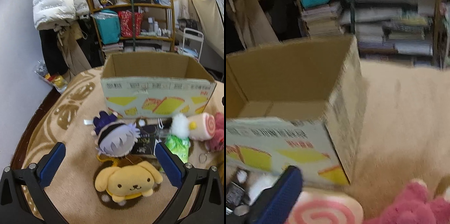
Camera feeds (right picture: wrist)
Let me know the depth of pixel (279, 152).
190 mm.
Work out how far pixel (403, 101) is from the camera's viewpoint.
292 mm.
When you look at this picture and think about how far things are from the camera, which would you say is nearer, pixel (297, 65) or pixel (381, 56)?
Pixel (297, 65).
Which of pixel (306, 133) and pixel (239, 32) is the camera farther from?
Pixel (239, 32).
Depth estimate for pixel (359, 112), please.
259 mm.
How far is pixel (297, 65) from pixel (403, 101)?
169 mm.
